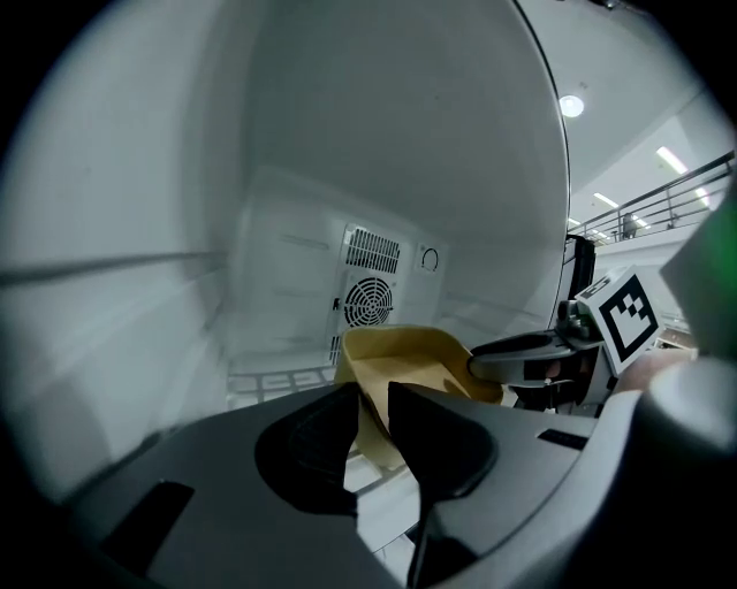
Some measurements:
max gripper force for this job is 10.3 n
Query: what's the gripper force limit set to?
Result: 10.3 n
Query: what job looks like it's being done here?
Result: moving a tan container in or out of a fridge
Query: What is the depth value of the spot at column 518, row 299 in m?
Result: 0.228 m
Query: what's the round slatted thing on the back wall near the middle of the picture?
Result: a vent or fan grille
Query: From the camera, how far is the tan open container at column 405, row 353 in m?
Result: 0.182 m
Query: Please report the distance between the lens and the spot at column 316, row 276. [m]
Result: 0.201 m
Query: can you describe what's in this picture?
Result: a fisheye wrist view into a white, fridge-like compartment with a round vent at the back, where black gripper fingers are at a tan open container and another gripper with a square black-and-white marker is at its right side.
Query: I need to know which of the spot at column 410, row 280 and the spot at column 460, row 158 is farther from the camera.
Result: the spot at column 410, row 280
